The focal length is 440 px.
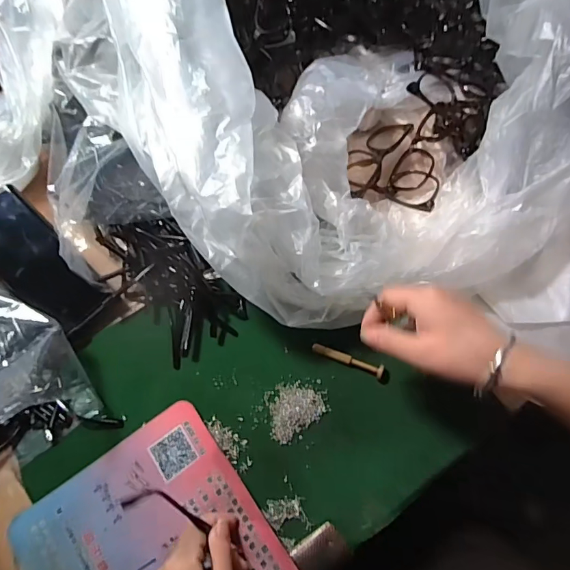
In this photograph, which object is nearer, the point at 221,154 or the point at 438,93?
the point at 221,154

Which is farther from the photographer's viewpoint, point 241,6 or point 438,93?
point 438,93

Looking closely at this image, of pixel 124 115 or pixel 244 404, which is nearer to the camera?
pixel 124 115

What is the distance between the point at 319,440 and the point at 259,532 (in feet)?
0.318

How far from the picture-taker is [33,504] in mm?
409

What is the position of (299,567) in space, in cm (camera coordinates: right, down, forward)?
(1.2, 24.4, 37.8)

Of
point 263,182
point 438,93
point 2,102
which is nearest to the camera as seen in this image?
point 263,182

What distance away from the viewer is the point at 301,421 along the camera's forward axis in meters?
0.432

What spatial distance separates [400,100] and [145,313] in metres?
0.408

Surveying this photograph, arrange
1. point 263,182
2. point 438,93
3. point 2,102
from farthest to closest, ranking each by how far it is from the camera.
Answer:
point 438,93 → point 2,102 → point 263,182

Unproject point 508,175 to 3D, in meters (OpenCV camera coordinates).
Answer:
(0.207, -0.101, 0.406)

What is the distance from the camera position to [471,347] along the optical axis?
306 millimetres

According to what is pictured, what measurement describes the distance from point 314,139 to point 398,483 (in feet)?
1.123

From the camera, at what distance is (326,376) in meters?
0.449

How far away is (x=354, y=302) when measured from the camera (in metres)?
0.419

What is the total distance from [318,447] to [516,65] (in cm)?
42.9

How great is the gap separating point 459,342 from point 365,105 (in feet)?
0.900

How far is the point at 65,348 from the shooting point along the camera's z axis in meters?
0.422

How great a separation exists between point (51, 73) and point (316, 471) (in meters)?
0.494

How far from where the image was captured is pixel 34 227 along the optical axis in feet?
1.519

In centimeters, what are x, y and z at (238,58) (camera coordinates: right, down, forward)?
(-3.9, -18.9, 36.7)

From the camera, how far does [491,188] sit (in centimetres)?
41.6

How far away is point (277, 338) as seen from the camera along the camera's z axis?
465 mm
